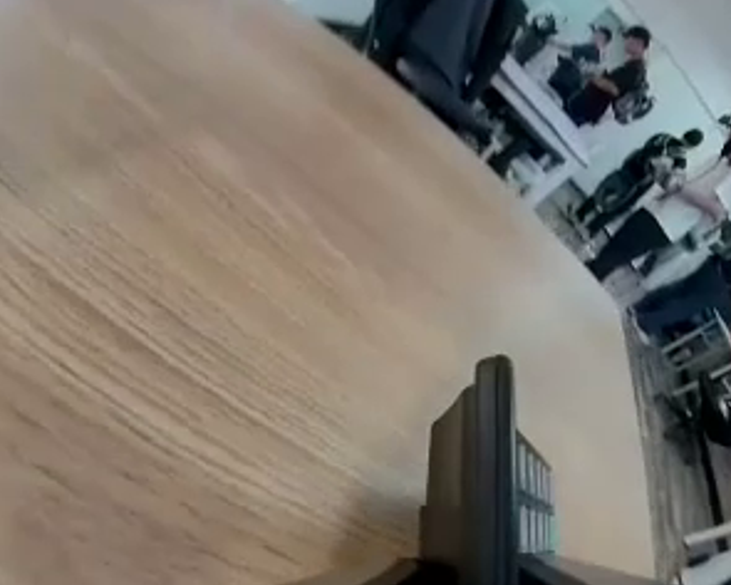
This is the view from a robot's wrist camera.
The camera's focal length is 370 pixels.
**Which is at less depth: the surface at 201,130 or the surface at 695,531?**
the surface at 201,130

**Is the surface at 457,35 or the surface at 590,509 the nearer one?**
the surface at 590,509

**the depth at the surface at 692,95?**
~11.8 ft

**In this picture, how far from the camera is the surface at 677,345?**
~9.7 ft

